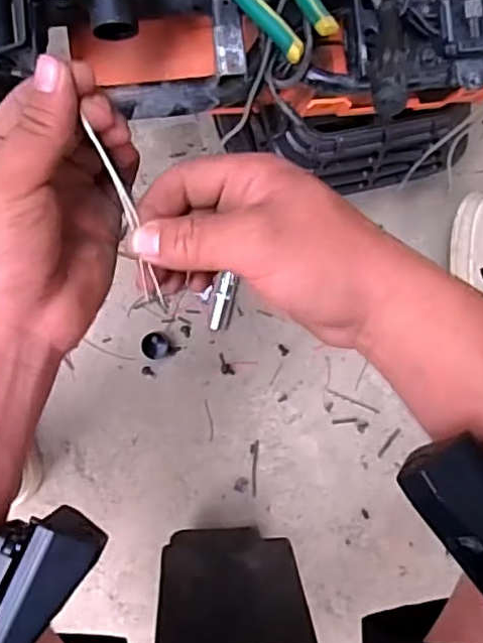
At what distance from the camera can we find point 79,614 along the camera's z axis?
85.8 cm

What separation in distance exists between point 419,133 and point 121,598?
0.707 metres

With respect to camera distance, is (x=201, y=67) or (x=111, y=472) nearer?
(x=201, y=67)

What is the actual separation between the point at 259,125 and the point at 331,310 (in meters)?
0.450

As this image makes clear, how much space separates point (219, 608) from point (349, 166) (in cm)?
49.8

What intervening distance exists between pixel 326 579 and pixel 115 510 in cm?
31.3

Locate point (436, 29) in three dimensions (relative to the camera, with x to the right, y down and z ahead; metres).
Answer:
(0.172, -0.258, 0.538)

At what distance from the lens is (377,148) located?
644mm

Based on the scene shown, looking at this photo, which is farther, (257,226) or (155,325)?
(155,325)

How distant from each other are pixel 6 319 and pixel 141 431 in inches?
24.03

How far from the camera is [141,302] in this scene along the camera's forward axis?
0.845 metres

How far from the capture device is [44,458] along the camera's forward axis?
846mm

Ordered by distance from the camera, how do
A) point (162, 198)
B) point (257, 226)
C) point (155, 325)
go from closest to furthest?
point (257, 226), point (162, 198), point (155, 325)

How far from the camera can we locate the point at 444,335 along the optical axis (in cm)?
26.9

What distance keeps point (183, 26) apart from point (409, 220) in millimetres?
414

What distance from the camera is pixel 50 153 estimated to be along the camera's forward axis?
0.869ft

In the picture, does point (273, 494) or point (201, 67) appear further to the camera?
point (273, 494)

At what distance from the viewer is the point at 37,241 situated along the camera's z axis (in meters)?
0.266

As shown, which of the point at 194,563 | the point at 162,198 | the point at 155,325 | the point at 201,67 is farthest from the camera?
the point at 155,325

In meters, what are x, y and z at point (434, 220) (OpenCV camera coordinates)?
(0.265, -0.140, 0.850)

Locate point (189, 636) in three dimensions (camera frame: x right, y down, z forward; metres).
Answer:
(-0.055, 0.327, 0.659)

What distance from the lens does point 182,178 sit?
28.9 cm

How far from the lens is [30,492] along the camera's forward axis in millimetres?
840
